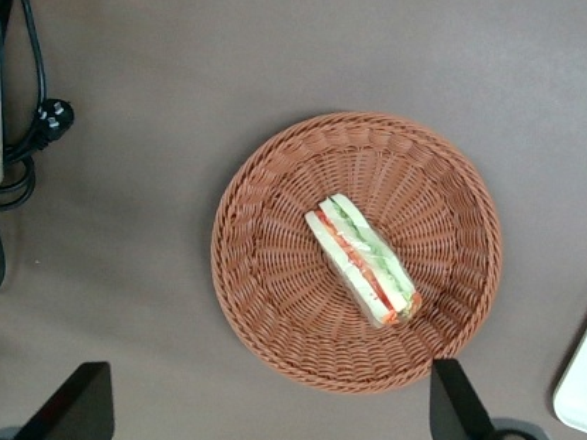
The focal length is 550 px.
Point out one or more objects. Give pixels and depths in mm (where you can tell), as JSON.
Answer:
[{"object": "looped cable", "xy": [6, 207]}, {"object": "round reddish-brown basket", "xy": [266, 306], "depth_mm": 606}, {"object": "sandwich", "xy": [361, 262], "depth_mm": 511}]

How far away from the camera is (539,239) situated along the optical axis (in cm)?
59.1

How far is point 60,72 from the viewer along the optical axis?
585 mm

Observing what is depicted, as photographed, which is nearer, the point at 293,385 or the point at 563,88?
the point at 563,88

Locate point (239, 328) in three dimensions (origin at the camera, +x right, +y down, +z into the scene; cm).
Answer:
(-5.4, 11.1, 57.7)

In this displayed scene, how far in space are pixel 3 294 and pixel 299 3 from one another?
1.507 feet

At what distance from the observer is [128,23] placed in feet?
1.86

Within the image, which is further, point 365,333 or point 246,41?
point 365,333

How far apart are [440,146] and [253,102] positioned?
0.20 meters

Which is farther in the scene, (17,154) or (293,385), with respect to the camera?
(293,385)

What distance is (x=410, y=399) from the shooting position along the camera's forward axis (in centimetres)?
64.6

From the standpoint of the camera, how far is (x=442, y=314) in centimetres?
59.2

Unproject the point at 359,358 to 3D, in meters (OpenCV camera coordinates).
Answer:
(0.073, 0.150, 0.604)

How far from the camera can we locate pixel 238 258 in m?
0.58

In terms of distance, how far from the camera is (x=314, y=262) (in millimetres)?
598

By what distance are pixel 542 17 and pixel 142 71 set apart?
1.380 ft

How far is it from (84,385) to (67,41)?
0.53 metres

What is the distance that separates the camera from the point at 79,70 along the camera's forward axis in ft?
1.91
